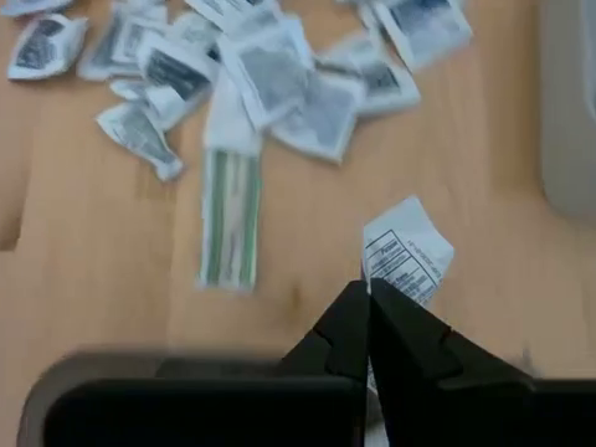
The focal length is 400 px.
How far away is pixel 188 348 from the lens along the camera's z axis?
226 millimetres

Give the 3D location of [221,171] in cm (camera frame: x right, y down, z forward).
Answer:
(-4.5, -3.0, 24.2)

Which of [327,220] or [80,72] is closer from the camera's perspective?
[327,220]

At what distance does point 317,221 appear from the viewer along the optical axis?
234 millimetres

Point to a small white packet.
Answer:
(409, 262)

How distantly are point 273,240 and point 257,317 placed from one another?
0.044 m

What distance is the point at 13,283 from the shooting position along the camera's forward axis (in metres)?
0.244

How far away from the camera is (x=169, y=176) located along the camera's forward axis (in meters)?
0.246

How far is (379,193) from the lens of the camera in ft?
0.767

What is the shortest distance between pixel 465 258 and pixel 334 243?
7.4 cm

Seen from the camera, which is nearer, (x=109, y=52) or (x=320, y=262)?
(x=320, y=262)

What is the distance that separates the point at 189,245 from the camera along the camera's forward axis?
0.781 feet

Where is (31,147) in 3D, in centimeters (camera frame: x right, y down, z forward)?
(-16.5, -4.7, 26.1)

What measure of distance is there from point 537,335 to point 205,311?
183mm

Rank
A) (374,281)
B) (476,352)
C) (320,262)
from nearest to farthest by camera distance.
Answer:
(476,352), (374,281), (320,262)

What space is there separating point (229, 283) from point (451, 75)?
18.4 centimetres

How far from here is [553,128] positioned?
21.5 centimetres

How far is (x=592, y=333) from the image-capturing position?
0.674 feet
